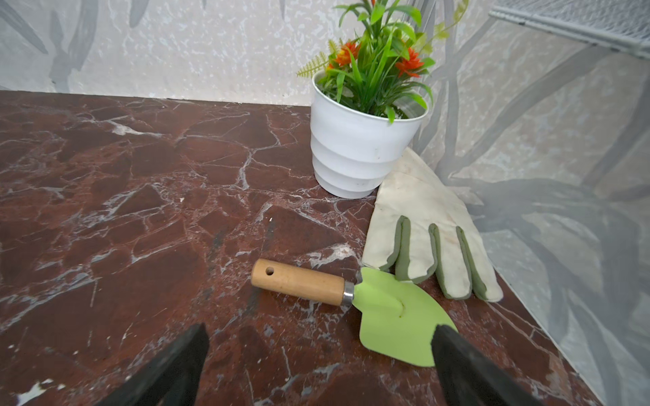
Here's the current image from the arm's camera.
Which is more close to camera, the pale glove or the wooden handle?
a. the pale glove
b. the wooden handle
b.
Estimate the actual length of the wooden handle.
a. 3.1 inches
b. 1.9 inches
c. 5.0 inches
a.
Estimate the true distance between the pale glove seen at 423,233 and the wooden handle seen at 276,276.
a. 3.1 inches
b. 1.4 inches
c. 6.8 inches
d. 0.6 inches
c.
